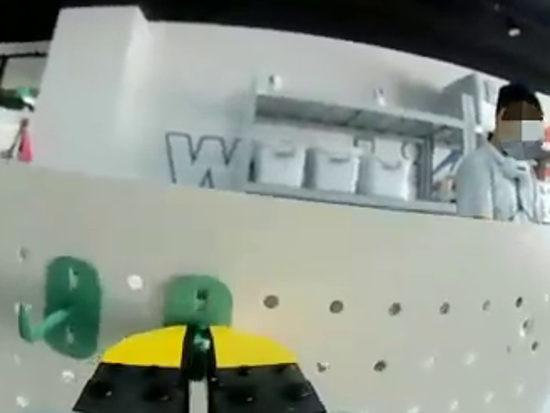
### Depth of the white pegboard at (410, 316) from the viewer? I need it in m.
0.137m, roughly.

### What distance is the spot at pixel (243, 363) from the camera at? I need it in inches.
Roughly 3.4in from the viewpoint.

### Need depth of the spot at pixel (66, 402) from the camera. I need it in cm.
About 12.2cm.

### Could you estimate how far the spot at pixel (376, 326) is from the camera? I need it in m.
Depth: 0.136m.

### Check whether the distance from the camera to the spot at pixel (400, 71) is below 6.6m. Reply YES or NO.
YES

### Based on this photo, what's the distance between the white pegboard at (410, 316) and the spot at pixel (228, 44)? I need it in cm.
Around 281.3cm, point to point.

